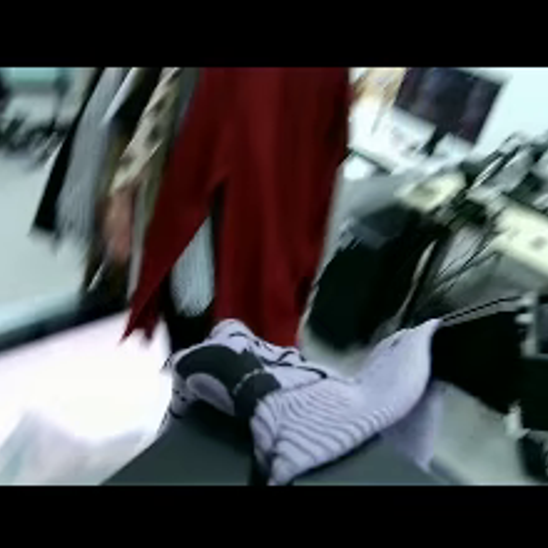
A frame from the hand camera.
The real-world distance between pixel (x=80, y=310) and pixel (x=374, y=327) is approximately 90.8 cm.
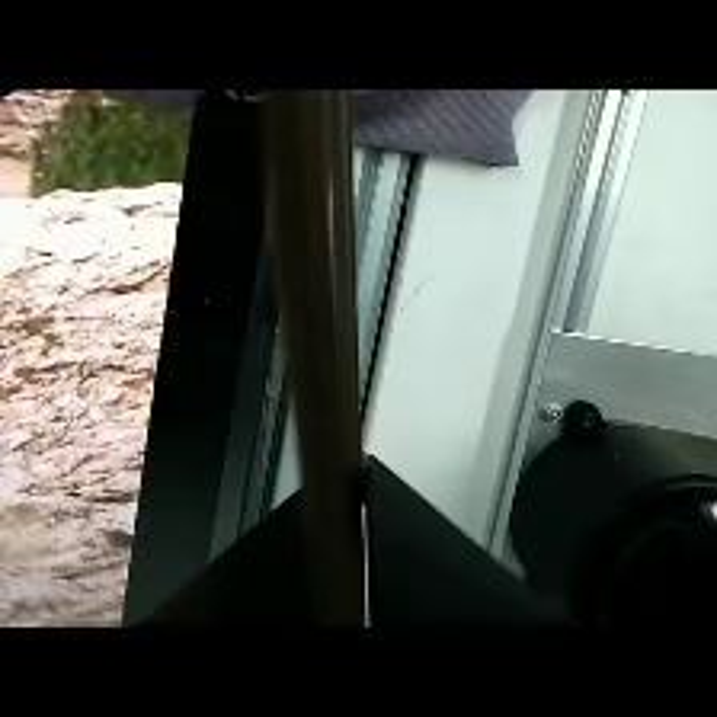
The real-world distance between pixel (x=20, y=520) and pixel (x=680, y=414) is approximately 33.2 cm.
